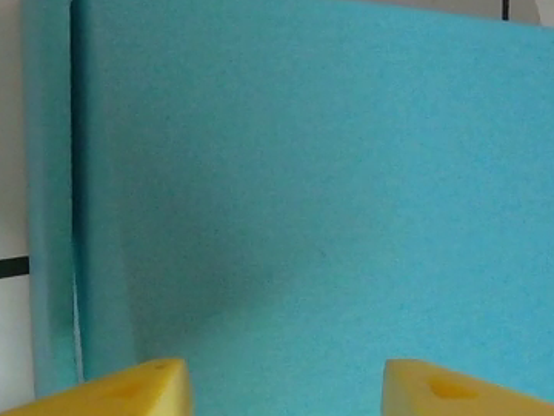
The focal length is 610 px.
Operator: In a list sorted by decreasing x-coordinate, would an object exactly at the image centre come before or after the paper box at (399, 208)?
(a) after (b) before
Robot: (a) after
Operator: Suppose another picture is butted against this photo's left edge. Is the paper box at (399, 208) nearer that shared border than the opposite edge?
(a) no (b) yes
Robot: (a) no
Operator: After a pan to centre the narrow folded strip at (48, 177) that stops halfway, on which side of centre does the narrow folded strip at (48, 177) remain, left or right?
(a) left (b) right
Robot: (a) left
